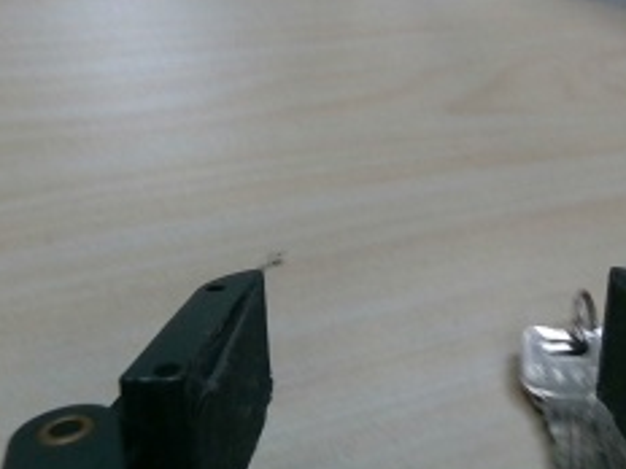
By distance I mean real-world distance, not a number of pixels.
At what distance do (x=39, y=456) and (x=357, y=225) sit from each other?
0.136 m

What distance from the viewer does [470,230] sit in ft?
0.642

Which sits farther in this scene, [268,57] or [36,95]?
[268,57]

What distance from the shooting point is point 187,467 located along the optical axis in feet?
0.229

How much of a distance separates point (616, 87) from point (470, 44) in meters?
0.073

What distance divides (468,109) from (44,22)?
0.161m

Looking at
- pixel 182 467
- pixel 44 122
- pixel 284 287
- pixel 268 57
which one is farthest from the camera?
pixel 268 57

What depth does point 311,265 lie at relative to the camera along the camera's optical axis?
0.586 ft

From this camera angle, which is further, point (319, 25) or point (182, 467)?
point (319, 25)

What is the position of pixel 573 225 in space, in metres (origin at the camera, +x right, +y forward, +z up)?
(0.095, 0.203, 0.004)

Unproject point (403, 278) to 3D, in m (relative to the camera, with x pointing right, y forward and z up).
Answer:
(0.028, 0.179, -0.014)

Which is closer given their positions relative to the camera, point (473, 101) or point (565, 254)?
point (565, 254)

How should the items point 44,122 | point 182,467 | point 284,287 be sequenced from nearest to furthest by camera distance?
point 182,467
point 284,287
point 44,122

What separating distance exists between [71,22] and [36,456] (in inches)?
8.08

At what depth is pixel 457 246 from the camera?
0.624 feet

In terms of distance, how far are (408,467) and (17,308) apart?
0.353ft

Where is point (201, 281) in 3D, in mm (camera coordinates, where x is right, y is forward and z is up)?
(-31, 171, -14)

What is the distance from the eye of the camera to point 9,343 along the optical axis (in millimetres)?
153

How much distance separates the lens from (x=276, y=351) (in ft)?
0.521

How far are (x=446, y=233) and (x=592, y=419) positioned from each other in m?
0.074

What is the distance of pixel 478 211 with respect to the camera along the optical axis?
201 millimetres

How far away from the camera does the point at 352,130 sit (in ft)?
0.714

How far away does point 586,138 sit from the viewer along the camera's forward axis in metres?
0.236
